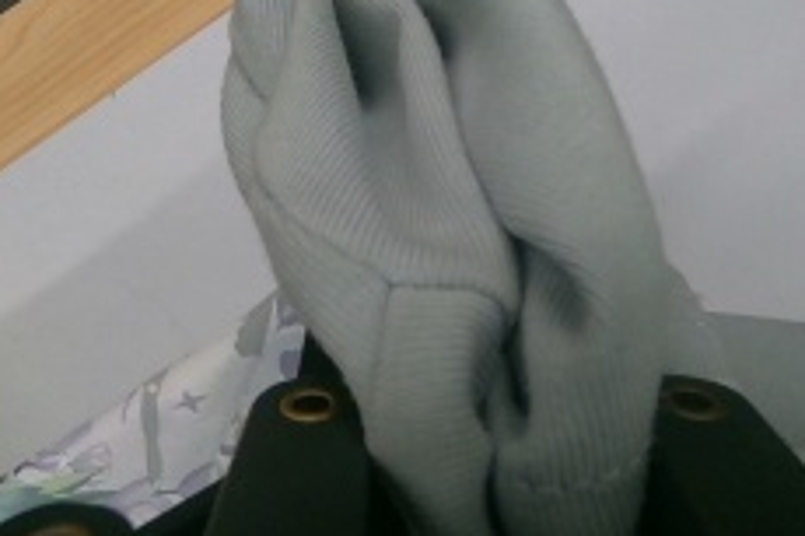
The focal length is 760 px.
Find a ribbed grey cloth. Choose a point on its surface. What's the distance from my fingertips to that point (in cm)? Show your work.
Where the fingertips would meet: pixel (439, 292), depth ~ 11.4 cm
Ribbed grey cloth: pixel (432, 162), depth ~ 7.8 cm
Ahead = object depth - fingertip depth = 7.8 - 11.4 = -3.6 cm
Right of the fingertips ~ -0.4 cm
Down from the fingertips ~ -1.6 cm
Total distance = sqrt(ahead**2 + right**2 + down**2) = sqrt((-3.6)**2 + (-0.4)**2 + (-1.6)**2) = 4.0 cm
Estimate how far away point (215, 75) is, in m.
0.398
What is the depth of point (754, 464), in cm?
6.8
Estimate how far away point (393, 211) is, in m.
0.077
